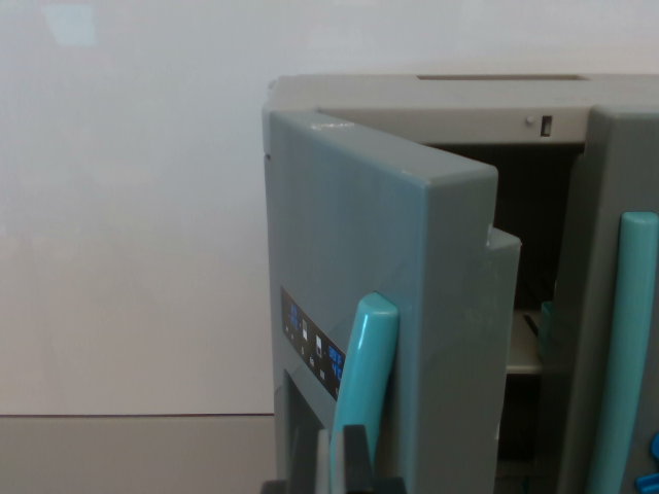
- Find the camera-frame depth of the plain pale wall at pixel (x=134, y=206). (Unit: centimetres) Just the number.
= 56.5
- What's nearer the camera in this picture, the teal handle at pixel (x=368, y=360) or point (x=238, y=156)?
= teal handle at pixel (x=368, y=360)
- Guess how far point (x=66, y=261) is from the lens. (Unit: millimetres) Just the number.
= 578
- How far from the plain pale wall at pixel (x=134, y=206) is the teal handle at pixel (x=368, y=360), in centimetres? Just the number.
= 39.1
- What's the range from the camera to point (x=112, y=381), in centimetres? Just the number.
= 61.3
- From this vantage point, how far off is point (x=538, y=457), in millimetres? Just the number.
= 435
